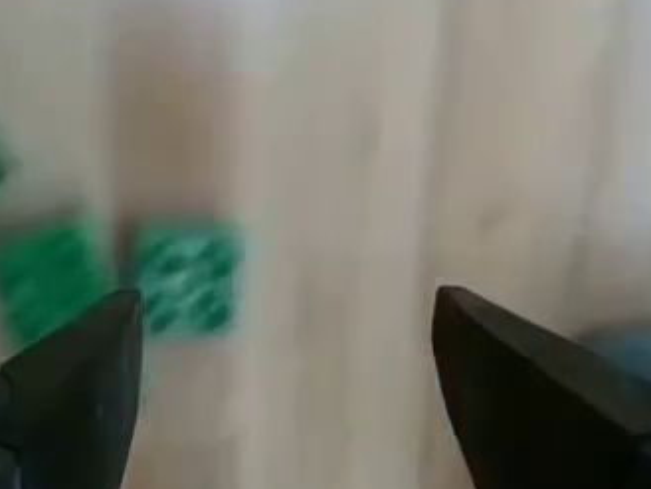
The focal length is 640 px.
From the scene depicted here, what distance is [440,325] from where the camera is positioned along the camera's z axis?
0.346 feet

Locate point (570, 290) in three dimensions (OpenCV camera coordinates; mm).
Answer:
(97, 18, 278)

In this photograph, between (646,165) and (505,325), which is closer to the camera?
(505,325)

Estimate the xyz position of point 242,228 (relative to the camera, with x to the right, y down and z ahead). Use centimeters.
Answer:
(-2.8, -0.5, 20.7)

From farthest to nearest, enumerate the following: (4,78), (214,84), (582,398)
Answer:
(214,84), (4,78), (582,398)

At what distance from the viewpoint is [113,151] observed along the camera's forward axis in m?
0.181

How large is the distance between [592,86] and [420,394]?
132mm

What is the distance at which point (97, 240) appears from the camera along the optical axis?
0.188m

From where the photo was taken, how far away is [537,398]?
3.10 inches

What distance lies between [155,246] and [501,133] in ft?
0.427

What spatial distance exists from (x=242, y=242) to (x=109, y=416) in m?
0.126

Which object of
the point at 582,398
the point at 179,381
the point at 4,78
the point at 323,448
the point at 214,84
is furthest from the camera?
the point at 323,448

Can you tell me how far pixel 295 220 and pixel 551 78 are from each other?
0.346 feet

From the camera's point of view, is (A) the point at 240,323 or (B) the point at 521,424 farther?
(A) the point at 240,323

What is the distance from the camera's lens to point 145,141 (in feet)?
0.604

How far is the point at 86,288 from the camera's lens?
0.173m

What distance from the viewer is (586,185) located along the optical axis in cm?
26.2

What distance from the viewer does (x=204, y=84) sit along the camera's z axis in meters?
0.186

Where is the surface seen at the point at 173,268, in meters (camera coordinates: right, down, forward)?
(-0.045, 0.007, 0.184)

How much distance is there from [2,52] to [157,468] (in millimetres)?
150

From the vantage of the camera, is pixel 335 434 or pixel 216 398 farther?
pixel 335 434

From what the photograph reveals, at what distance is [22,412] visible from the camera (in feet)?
0.207

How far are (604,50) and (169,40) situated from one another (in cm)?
15.9
